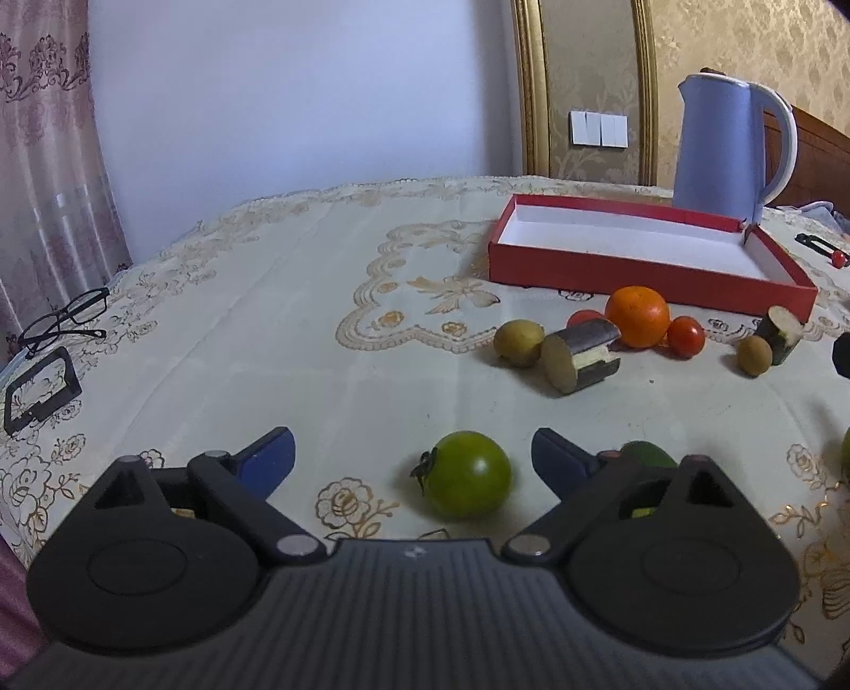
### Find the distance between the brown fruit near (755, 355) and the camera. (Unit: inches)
7.1in

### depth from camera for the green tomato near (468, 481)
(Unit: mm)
134mm

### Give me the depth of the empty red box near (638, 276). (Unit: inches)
10.6in

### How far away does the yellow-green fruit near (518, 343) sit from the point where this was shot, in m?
0.214m

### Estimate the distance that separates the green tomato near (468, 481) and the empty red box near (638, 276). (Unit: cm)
22.8cm

